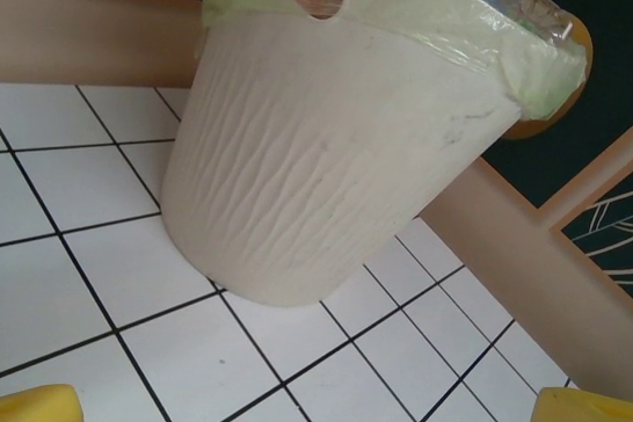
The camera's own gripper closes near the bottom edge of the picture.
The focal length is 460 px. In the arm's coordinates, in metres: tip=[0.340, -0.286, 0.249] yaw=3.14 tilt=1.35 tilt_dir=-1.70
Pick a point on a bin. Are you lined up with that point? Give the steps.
Bin: pixel (326, 159)
Going straight down, the gripper lands: below the picture
Gap right in the picture ~ 0.045 m
Gap up in the picture ~ 0.211 m
Picture right, in the arm's axes = (cos(yaw), sin(yaw)) = (cos(3.14), sin(3.14)) = (-1.000, 0.002)
Picture up, in the arm's axes = (-sin(yaw), cos(yaw)) = (-0.002, -1.000)
Move = gap right * picture right + gap up * picture up = 0.045 * (-1.000, 0.002) + 0.211 * (-0.002, -1.000) = (-0.045, -0.211) m
Target = tip + move = (0.340, -0.286) + (-0.045, -0.211) = (0.295, -0.497) m
Distance to move = sqrt((-0.045)**2 + (-0.211)**2) = 0.216 m
Lined up (within 0.02 m)? 0.216 >= 0.02, so no
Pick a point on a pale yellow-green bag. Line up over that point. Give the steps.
Pale yellow-green bag: pixel (488, 43)
Going straight down, the gripper lands: below the picture
Gap right in the picture ~ 0.090 m
Gap up in the picture ~ 0.219 m
Picture right, in the arm's axes = (cos(yaw), sin(yaw)) = (cos(3.14), sin(3.14)) = (-1.000, 0.002)
Picture up, in the arm's axes = (-sin(yaw), cos(yaw)) = (-0.002, -1.000)
Move = gap right * picture right + gap up * picture up = 0.090 * (-1.000, 0.002) + 0.219 * (-0.002, -1.000) = (-0.090, -0.219) m
Target = tip + move = (0.340, -0.286) + (-0.090, -0.219) = (0.250, -0.505) m
Distance to move = sqrt((-0.090)**2 + (-0.219)**2) = 0.237 m
Already lined up (within 0.02 m)? 0.237 >= 0.02, so no
